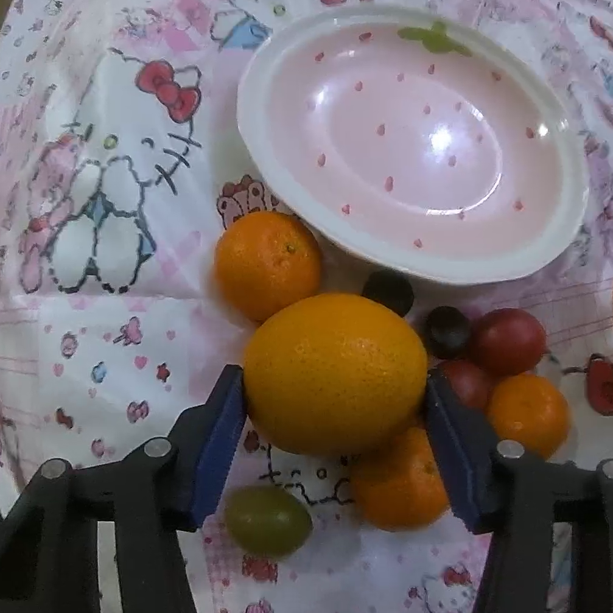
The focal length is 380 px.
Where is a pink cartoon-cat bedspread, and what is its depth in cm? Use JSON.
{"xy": [109, 163], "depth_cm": 14.3}
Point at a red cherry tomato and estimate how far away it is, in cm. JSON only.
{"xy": [507, 344], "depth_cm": 15.1}
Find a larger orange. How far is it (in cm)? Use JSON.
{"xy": [335, 369], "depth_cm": 10.0}
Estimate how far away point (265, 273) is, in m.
0.136
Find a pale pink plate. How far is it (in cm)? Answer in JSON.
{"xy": [406, 135], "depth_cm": 19.9}
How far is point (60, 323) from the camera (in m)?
0.127
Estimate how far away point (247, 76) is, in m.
0.168
